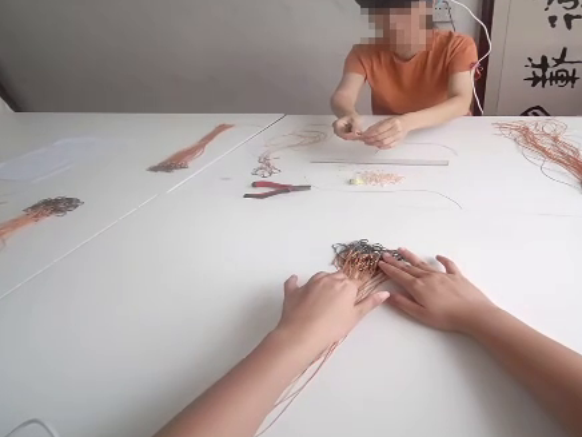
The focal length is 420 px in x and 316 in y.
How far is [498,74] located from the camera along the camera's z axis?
1.719 m

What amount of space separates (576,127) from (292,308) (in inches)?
37.32

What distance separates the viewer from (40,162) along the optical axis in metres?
1.213

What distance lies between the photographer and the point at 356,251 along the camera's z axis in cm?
59.7

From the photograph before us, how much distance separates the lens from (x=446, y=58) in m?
1.017

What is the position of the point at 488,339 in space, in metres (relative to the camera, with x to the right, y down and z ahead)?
(0.199, 0.162, 0.397)

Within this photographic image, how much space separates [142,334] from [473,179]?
628 mm

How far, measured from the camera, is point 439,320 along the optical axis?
0.440m

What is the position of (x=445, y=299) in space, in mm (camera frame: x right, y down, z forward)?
(173, 120, 446)

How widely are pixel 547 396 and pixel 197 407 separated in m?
0.286

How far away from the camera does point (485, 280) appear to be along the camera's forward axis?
50.5cm

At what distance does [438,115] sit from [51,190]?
86.6 cm

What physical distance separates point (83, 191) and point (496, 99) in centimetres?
174.7

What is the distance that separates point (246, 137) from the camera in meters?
1.149

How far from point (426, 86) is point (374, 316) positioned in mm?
917

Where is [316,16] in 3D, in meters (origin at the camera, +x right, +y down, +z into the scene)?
(0.127, -1.199, 1.861)

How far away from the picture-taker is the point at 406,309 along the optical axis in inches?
18.36

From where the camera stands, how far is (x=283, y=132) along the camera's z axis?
115.4cm
